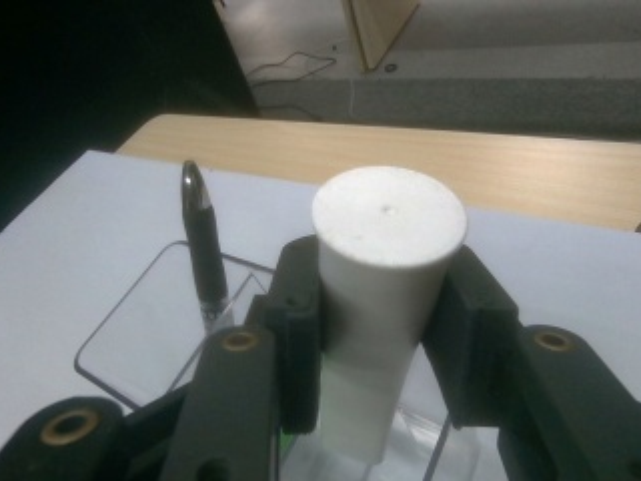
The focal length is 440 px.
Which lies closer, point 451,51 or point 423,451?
point 423,451

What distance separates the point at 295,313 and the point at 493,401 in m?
0.039

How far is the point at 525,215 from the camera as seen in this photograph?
26.4cm

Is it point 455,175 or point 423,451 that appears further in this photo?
point 455,175

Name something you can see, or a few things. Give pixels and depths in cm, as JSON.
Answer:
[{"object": "white cylinder", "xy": [389, 271], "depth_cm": 7.2}, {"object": "black pen", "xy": [205, 249], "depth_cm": 14.9}]

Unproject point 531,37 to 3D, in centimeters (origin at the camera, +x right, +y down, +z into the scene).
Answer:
(79.0, -76.1, 159.2)

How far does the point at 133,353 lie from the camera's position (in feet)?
0.560

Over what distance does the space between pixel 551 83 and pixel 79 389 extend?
61.30 inches

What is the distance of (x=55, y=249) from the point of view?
15.51 inches

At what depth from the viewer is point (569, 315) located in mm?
217

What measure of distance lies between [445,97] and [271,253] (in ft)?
4.593

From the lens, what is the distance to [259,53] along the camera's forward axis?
2.173 m

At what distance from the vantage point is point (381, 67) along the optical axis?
5.719 ft

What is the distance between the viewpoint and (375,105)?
162.2 cm

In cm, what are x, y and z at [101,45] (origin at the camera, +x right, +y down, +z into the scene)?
(-53.5, -47.8, 107.4)

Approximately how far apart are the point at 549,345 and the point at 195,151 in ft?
1.473

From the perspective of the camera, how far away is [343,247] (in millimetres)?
74

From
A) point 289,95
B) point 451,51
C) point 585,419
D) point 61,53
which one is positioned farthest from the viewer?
point 289,95
